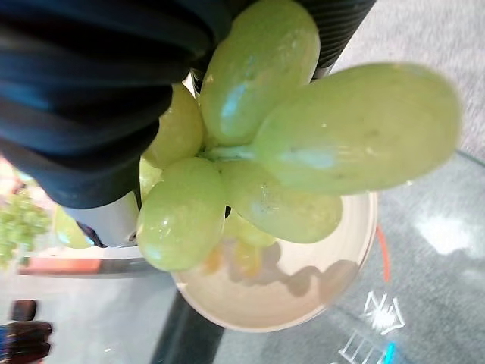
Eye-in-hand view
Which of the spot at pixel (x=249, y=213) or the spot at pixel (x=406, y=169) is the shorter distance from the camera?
the spot at pixel (x=406, y=169)
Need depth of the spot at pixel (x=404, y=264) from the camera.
about 0.483 metres
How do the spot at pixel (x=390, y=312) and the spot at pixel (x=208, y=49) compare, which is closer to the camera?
the spot at pixel (x=208, y=49)
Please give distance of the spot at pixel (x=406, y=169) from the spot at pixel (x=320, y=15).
about 0.049 metres
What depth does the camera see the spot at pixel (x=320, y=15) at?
about 0.067 metres
